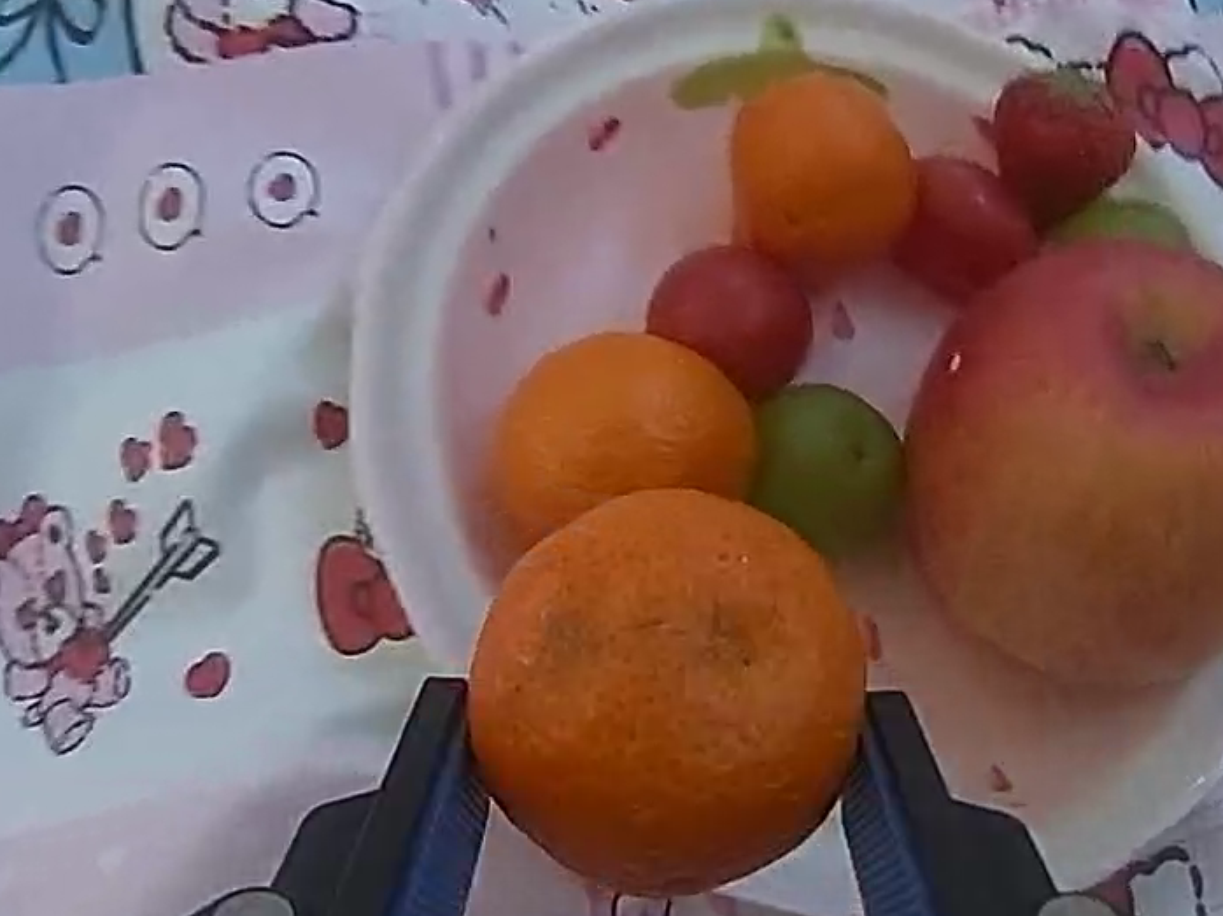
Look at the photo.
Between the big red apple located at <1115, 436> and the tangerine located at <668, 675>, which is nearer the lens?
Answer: tangerine
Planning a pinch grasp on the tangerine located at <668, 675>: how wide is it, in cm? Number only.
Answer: 4.0
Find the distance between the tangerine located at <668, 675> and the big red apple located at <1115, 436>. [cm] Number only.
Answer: 9.1
